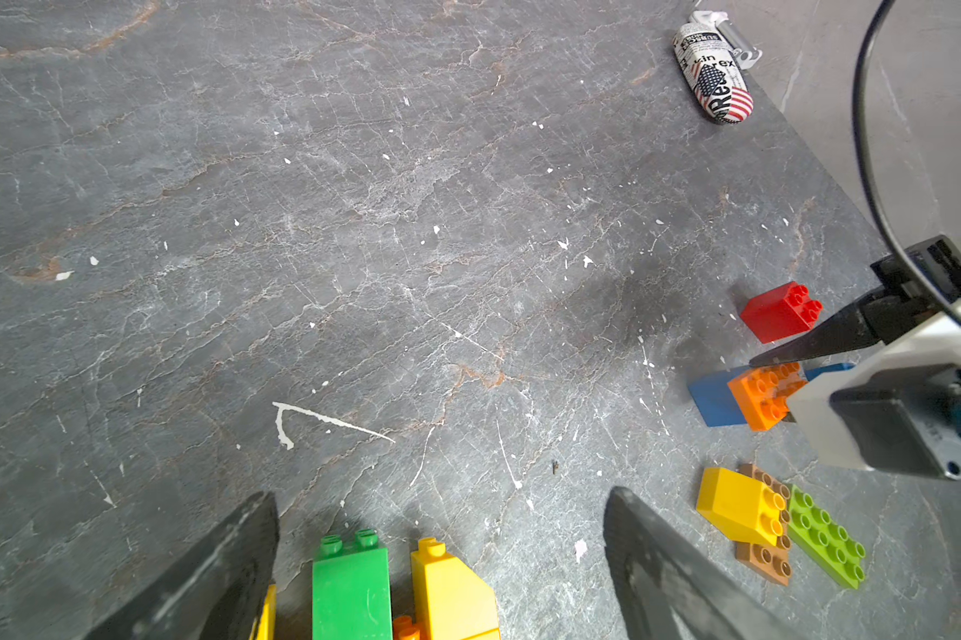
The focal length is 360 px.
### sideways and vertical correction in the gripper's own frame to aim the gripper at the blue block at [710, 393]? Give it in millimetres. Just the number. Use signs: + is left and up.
(-201, -85)

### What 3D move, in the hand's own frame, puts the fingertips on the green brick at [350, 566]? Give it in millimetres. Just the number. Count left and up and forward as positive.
(37, -70, 28)

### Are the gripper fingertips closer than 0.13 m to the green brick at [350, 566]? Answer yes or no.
Yes

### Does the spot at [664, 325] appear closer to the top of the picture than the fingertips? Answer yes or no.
Yes

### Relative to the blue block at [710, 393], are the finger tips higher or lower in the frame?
Lower

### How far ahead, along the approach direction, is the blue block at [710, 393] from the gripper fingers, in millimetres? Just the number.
151

